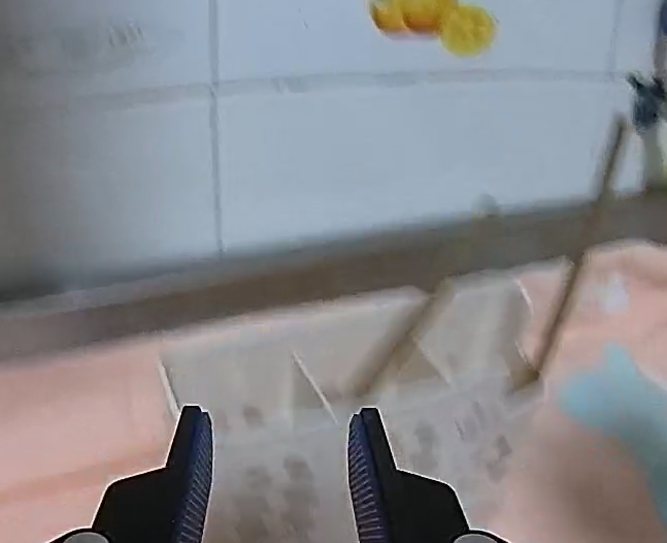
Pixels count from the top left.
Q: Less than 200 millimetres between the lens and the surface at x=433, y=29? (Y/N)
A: N
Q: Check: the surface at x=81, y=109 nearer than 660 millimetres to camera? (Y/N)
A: Y
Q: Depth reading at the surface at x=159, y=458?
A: Approx. 389 millimetres
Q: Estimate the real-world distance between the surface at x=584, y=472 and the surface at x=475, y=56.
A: Approx. 299 millimetres
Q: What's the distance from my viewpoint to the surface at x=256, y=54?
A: Approx. 356 millimetres
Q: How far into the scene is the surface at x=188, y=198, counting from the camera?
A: Approx. 383 millimetres
